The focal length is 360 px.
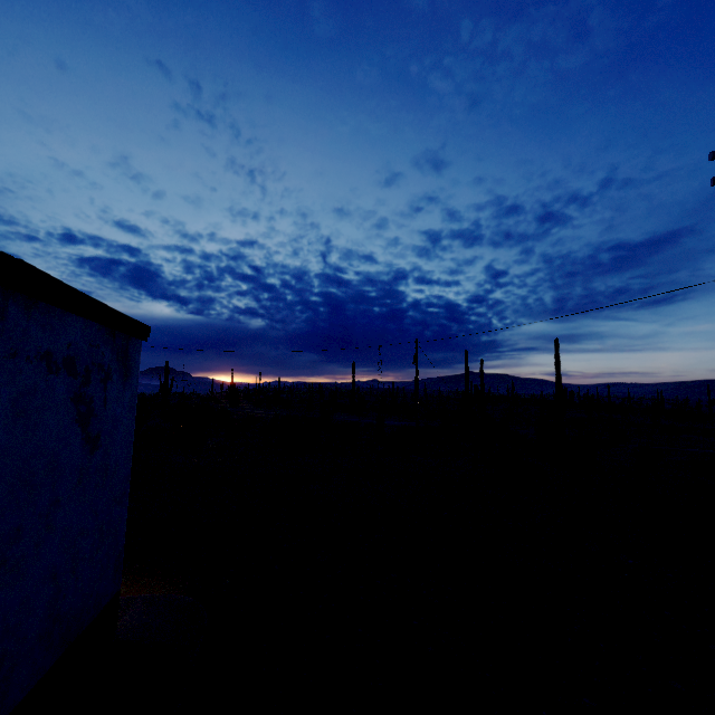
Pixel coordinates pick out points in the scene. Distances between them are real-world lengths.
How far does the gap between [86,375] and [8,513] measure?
172 centimetres

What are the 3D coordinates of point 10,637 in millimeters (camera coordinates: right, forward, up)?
(-3326, 3428, -2683)

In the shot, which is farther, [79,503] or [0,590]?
[79,503]

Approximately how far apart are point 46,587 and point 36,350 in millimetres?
2612

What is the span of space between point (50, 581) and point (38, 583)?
0.23m

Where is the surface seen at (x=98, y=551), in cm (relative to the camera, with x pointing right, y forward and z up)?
(-362, 501, -272)

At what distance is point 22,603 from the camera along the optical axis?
3572 mm

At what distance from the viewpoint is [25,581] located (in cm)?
359

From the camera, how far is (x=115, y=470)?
541 centimetres

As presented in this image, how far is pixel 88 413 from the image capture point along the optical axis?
4.62 m

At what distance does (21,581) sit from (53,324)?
2598 millimetres

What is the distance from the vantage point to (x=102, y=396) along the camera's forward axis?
4.94 meters

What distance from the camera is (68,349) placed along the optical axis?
4.15m

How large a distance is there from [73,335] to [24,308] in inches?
32.7

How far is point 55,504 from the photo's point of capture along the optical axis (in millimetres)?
4016

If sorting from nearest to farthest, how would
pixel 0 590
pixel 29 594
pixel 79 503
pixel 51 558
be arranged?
pixel 0 590, pixel 29 594, pixel 51 558, pixel 79 503

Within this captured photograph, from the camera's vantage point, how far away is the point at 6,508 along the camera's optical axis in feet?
10.9

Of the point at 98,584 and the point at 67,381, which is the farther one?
the point at 98,584

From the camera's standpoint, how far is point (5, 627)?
11.0ft

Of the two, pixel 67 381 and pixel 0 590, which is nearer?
pixel 0 590

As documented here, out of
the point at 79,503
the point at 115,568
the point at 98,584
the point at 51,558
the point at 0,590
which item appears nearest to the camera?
the point at 0,590

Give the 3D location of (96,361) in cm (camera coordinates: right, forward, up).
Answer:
(-347, 476, -5)

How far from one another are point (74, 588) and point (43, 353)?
119 inches
